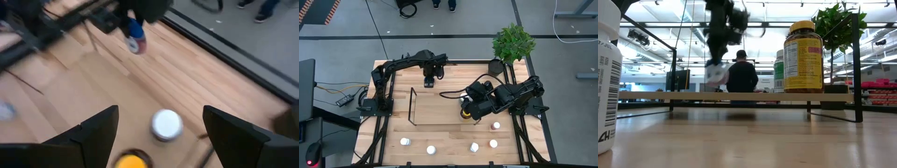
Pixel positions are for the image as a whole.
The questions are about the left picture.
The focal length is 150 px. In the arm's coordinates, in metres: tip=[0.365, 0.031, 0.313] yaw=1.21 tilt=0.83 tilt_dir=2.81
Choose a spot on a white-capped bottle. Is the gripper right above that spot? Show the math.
White-capped bottle: at (166, 124)
Going straight down, the gripper lands at: (156, 147)
Error right in the picture ≈ 0.018 m
Error up in the picture ≈ 0.029 m
Picture right, in the arm's axes = (cos(yaw), sin(yaw)) = (cos(1.21), sin(1.21)) = (0.353, 0.936)
Picture up, in the arm's axes = (-sin(yaw), cos(yaw)) = (-0.936, 0.353)
Move = error right × picture right + error up × picture up = 0.018 × (0.353, 0.936) + 0.029 × (-0.936, 0.353) = (-0.021, 0.027) m
Goal = tip + move = (0.365, 0.031) + (-0.021, 0.027) = (0.344, 0.058) m
Distance to move = √((-0.021)² + 0.027²) = 0.034 m
Lined up (within 0.02 m)? 0.034 ≥ 0.02, so no
